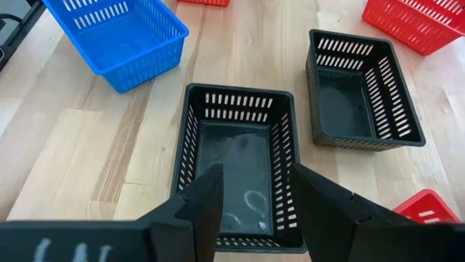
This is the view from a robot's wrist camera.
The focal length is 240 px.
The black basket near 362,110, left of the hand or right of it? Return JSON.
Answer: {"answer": "right"}
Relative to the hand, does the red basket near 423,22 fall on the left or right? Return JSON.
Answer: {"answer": "right"}
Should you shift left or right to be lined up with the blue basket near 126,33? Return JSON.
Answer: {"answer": "left"}
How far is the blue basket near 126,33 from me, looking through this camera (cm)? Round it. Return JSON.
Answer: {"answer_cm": 33}
